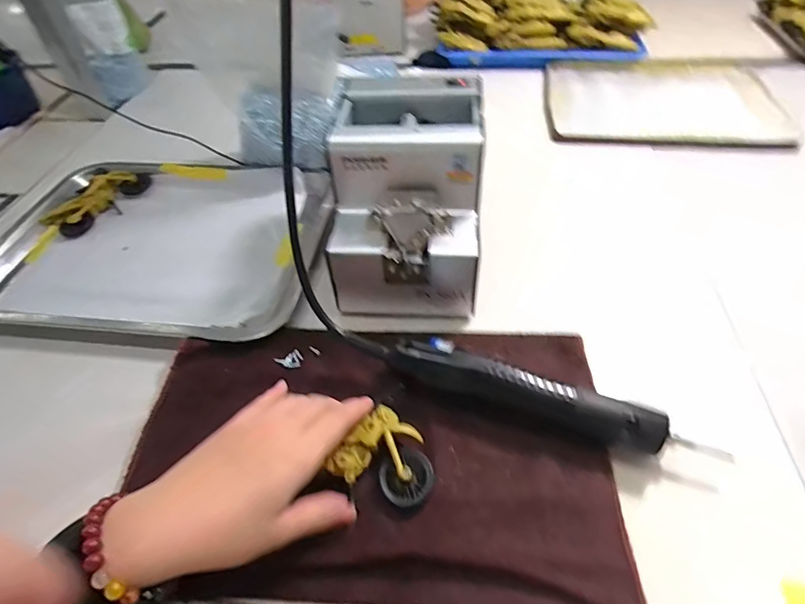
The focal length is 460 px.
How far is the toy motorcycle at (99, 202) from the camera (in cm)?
55.6
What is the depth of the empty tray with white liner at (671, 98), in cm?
67.9
